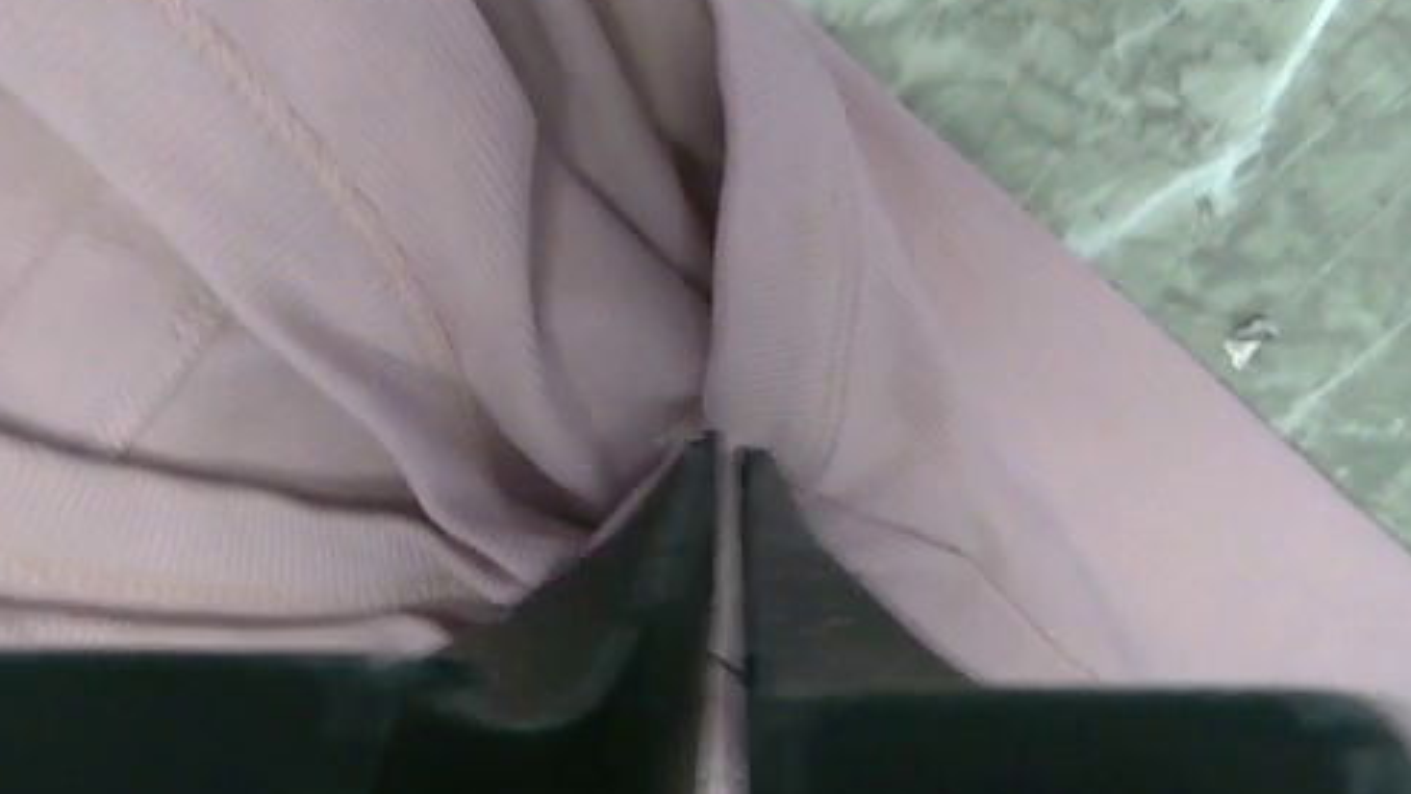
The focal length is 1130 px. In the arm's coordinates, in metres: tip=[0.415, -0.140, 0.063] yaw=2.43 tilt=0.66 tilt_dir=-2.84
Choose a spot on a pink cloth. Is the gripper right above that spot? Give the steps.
Pink cloth: at (344, 168)
Spot straight below the gripper: (644, 365)
Offset right in the picture ≈ -0.043 m
Offset up in the picture ≈ 0.037 m
Picture right, in the arm's axes = (cos(yaw), sin(yaw)) = (cos(2.43), sin(2.43)) = (-0.757, 0.653)
Picture up, in the arm's axes = (-sin(yaw), cos(yaw)) = (-0.653, -0.757)
Move = offset right * picture right + offset up * picture up = -0.043 * (-0.757, 0.653) + 0.037 * (-0.653, -0.757) = (0.008, -0.056) m
Target = tip + move = (0.415, -0.140) + (0.008, -0.056) = (0.423, -0.196) m
Distance to move = sqrt(0.008^2 + (-0.056)^2) = 0.057 m
Lined up (within 0.02 m)? 0.057 >= 0.02, so no
